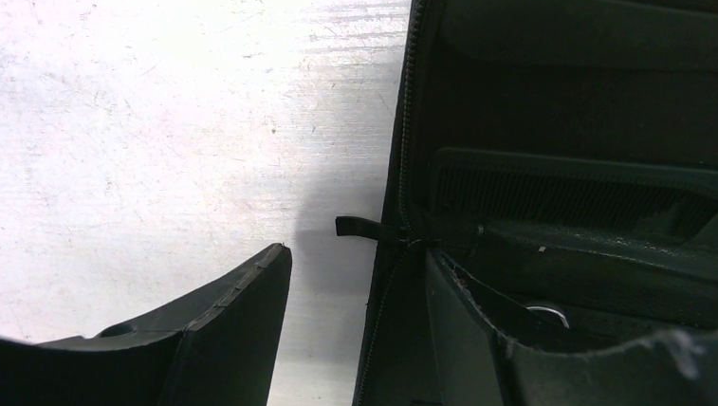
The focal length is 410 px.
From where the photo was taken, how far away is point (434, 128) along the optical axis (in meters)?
0.134

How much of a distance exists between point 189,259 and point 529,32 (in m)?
0.150

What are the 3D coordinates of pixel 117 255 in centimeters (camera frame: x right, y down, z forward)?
(-10.3, 2.2, 17.6)

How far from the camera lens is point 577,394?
4.5 cm

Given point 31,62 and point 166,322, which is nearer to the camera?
point 166,322

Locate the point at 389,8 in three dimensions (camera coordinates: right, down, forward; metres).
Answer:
(0.010, -0.063, 0.133)

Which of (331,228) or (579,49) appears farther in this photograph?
(331,228)

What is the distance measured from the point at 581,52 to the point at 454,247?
0.074 m

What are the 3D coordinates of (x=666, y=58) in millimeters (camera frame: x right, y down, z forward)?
(90, -42, 117)

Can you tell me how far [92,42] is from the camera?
0.492 feet

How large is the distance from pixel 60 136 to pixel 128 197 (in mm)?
35

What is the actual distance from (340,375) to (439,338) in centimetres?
8.0

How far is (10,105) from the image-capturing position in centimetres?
16.2

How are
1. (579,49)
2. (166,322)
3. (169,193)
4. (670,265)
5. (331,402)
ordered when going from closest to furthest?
(166,322) → (579,49) → (670,265) → (169,193) → (331,402)

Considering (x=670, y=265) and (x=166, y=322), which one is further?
(x=670, y=265)

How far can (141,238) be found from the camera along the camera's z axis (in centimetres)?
17.2

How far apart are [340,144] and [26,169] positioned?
0.132m

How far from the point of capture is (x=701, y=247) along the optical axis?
136mm

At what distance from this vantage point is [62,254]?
0.590ft

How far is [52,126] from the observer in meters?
0.162

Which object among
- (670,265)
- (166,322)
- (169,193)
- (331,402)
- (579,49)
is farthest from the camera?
(331,402)

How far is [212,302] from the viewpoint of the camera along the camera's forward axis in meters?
0.092

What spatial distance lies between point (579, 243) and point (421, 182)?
0.198 ft
